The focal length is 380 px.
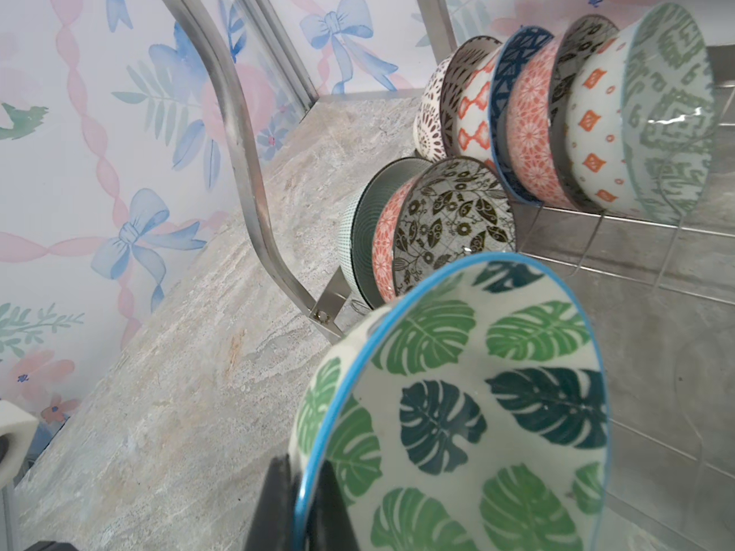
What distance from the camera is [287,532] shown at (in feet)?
0.217

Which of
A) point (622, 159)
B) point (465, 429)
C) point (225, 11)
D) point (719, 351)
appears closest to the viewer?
point (465, 429)

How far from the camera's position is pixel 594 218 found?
335 millimetres

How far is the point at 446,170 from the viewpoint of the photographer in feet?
0.855

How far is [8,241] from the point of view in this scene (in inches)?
16.36

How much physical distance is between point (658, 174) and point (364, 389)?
0.929 feet

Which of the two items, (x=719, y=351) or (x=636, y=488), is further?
(x=719, y=351)

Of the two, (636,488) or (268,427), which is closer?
(636,488)

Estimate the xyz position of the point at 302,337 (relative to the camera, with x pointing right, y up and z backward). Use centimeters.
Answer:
(-7.0, -5.9, -38.5)

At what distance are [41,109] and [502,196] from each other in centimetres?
53.5

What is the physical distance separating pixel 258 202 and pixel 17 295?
0.447 metres

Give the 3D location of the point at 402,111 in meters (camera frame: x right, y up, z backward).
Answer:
(0.042, 0.211, -0.529)

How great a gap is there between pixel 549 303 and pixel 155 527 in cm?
38.5

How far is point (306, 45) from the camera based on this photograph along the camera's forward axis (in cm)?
62.0

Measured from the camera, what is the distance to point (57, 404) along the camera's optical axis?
1.686 feet

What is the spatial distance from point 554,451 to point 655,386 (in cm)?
15.5

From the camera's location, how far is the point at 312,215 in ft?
1.607

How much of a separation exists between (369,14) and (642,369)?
0.493 meters

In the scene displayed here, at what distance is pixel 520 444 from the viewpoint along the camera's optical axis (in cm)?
14.7

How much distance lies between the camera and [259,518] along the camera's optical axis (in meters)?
0.068

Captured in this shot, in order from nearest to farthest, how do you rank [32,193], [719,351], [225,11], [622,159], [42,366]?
[622,159], [719,351], [32,193], [42,366], [225,11]

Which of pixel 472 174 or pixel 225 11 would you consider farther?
pixel 225 11

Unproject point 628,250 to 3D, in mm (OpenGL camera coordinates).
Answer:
(185, 18, -312)
